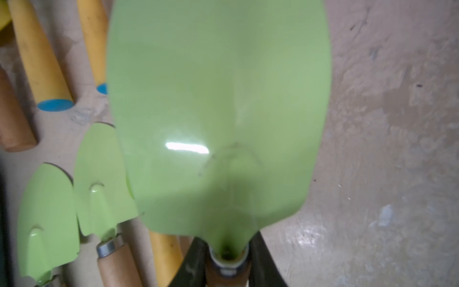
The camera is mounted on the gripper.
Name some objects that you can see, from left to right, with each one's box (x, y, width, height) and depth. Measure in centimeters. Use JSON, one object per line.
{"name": "yellow handled tool", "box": [77, 0, 31, 94], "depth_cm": 13.7}
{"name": "brown wooden handle tool", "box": [97, 243, 45, 44], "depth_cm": 13.3}
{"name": "brown wooden handle tool", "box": [149, 231, 34, 56], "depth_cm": 12.2}

